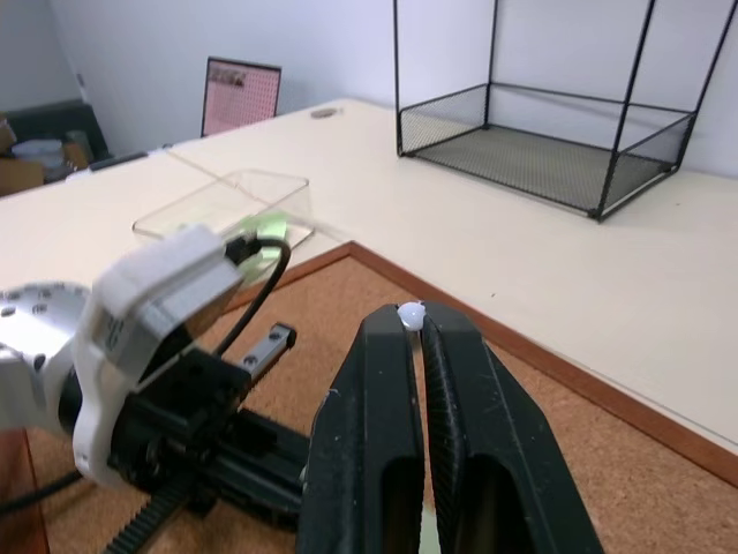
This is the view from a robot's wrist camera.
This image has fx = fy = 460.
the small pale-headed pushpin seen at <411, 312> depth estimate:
9.5 cm
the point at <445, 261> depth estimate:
40.4 cm
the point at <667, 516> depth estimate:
19.8 cm
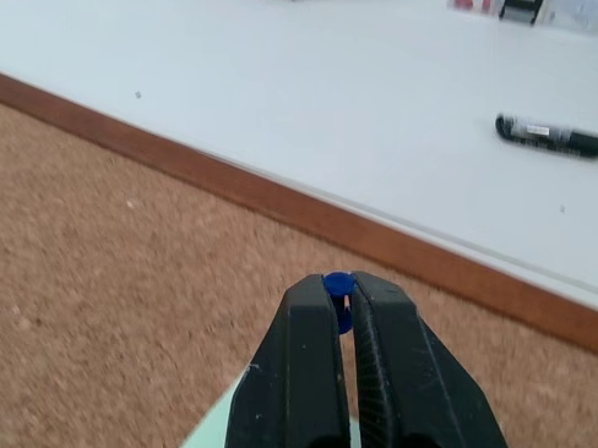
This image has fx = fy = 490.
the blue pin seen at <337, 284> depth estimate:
9.7 cm
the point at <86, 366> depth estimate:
13.0 cm
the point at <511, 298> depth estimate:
15.5 cm
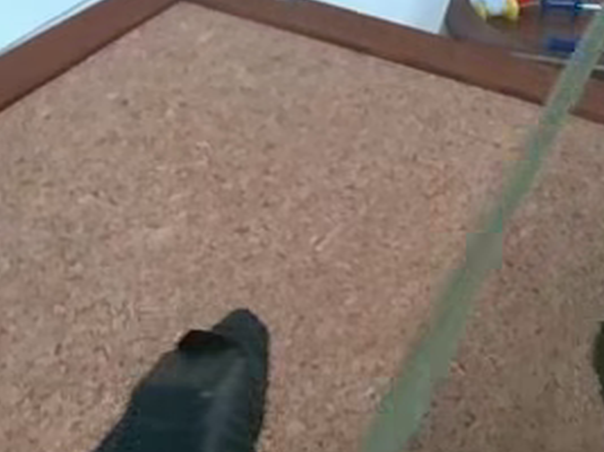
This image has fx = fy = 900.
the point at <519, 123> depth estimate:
22.3 cm
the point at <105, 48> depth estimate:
24.9 cm
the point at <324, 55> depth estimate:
24.9 cm
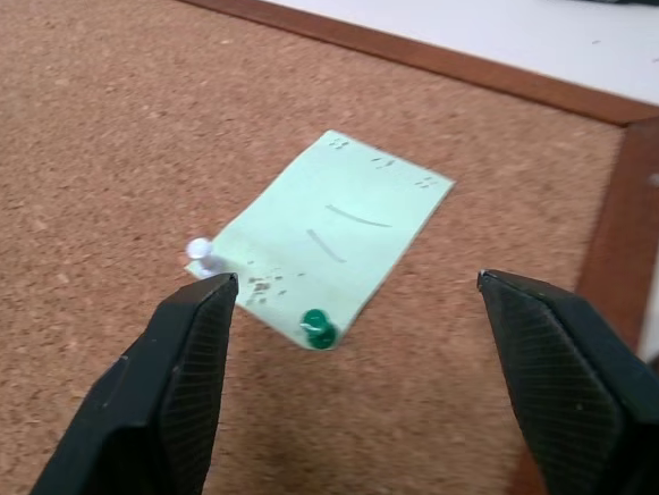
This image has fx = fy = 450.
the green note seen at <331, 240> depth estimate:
13.4 cm
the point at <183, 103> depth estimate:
17.6 cm
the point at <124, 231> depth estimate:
13.7 cm
